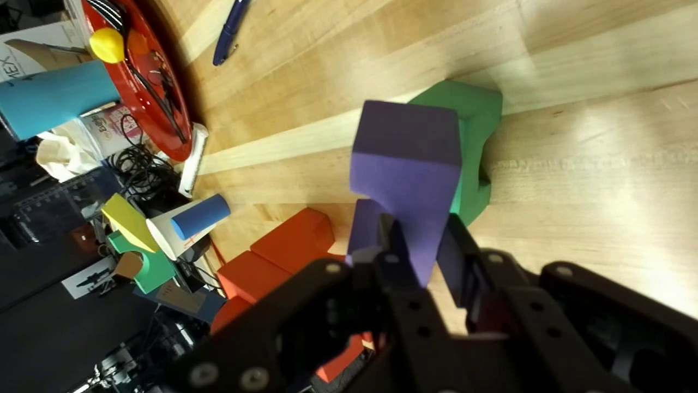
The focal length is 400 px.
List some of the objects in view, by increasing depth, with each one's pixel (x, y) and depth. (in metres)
green block: [479, 110], 0.193 m
blue pen: [230, 29], 0.341 m
orange block: [249, 275], 0.342 m
orange block: [307, 236], 0.372 m
red plate: [146, 54], 0.521 m
yellow ball: [107, 44], 0.526 m
blue cylinder: [187, 224], 0.557 m
light blue cup: [31, 106], 0.579 m
white paper cup: [161, 227], 0.615 m
yellow block: [123, 218], 0.696 m
black cable: [143, 174], 0.717 m
green block: [157, 269], 0.830 m

